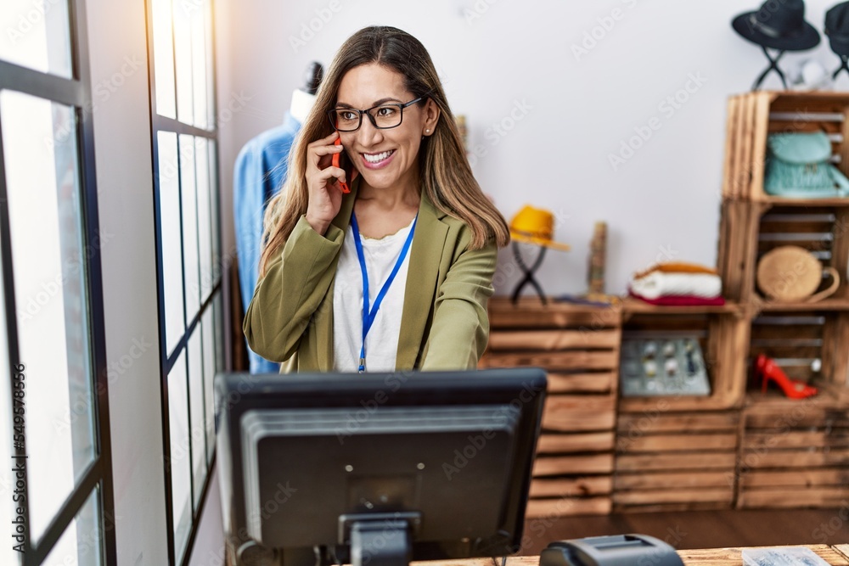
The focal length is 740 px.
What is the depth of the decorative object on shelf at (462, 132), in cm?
334.8
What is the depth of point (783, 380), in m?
3.60
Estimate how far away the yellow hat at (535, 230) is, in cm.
334.4
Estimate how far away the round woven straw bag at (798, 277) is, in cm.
350.4
